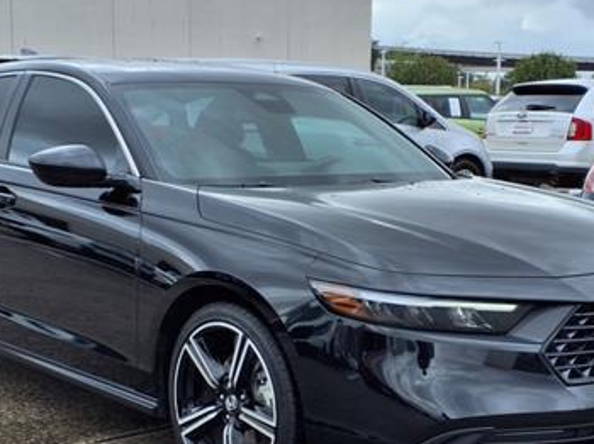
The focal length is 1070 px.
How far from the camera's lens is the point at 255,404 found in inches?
142

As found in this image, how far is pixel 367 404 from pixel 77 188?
1.73 metres

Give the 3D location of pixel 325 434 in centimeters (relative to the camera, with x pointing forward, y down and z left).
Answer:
(333, 67, -9)

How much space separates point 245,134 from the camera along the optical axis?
14.8 feet

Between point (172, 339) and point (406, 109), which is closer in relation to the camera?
point (172, 339)

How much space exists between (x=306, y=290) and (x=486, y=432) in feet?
2.34

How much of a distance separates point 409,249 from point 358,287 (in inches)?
8.8

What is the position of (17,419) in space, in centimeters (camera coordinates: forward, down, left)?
(478, 89, 125)

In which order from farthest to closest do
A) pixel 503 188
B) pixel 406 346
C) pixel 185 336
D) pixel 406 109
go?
pixel 406 109
pixel 503 188
pixel 185 336
pixel 406 346

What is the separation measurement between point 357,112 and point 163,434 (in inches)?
71.4

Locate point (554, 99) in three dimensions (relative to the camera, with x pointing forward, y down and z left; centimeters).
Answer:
(1360, -155, -324)

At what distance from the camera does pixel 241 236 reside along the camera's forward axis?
12.0 ft

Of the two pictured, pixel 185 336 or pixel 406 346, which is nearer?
pixel 406 346

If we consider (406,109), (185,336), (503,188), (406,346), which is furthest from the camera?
(406,109)

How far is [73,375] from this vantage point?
14.4ft

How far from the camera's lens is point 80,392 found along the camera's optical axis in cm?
521

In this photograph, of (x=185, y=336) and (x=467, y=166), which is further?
(x=467, y=166)

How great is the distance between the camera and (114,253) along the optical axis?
13.4 feet

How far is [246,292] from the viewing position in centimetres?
356

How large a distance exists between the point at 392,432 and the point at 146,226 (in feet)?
4.39

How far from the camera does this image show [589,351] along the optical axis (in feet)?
10.7

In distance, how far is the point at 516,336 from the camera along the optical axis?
3.18m

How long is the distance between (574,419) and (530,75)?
6284 centimetres
